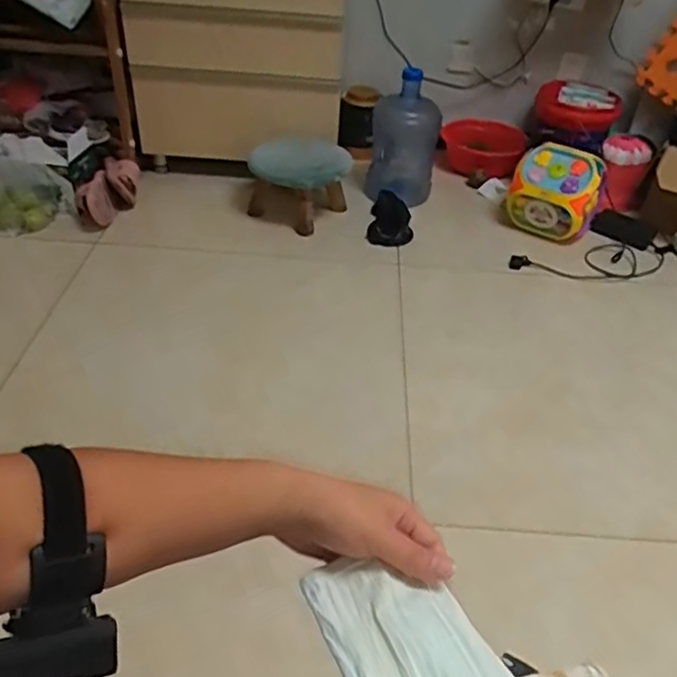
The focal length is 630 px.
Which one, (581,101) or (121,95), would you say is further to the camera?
(581,101)

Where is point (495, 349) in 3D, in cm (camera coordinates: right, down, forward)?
(34.7, 2.5, 139.9)

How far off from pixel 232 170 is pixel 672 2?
140.5cm

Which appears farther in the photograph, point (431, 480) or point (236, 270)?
point (236, 270)

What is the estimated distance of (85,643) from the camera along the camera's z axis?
33.5cm

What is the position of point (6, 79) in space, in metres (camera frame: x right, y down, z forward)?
(-0.957, -0.749, 1.823)

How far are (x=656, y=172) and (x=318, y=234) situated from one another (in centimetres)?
96.6

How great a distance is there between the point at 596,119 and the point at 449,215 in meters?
0.593

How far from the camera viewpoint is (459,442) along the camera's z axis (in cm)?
119.9

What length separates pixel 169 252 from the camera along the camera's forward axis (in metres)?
1.626

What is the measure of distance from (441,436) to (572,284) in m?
0.682

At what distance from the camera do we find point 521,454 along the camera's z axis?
46.34 inches

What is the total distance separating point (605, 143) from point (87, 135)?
1529 millimetres

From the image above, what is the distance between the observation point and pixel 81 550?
320mm

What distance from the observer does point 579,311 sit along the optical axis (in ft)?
5.052

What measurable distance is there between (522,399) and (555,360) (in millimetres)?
173

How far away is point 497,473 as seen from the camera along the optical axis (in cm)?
114.3

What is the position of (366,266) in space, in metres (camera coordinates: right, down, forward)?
(0.071, -0.181, 1.589)

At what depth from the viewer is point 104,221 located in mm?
1699

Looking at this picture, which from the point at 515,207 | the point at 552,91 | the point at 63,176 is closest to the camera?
the point at 63,176

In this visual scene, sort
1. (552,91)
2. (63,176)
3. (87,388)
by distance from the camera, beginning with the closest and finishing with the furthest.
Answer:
(87,388), (63,176), (552,91)

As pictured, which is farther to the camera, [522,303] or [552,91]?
[552,91]

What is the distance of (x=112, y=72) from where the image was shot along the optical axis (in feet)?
5.429
